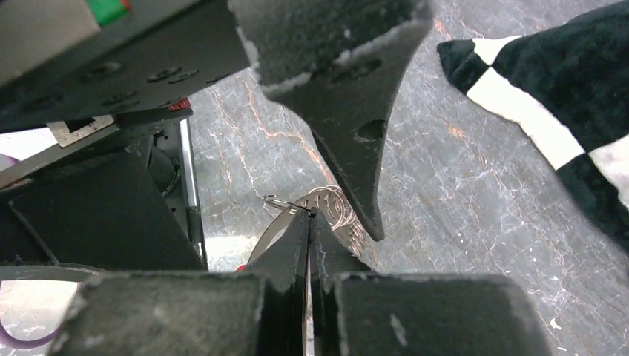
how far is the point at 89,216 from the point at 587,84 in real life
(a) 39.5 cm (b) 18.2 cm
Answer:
a
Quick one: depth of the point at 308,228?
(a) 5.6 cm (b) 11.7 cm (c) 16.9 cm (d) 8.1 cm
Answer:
b
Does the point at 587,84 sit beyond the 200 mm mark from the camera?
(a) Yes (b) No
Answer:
a
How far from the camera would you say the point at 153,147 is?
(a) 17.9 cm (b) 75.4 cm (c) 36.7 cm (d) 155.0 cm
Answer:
c
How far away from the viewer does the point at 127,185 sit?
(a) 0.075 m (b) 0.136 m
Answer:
b
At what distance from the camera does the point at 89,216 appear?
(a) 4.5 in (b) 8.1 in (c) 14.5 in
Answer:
a
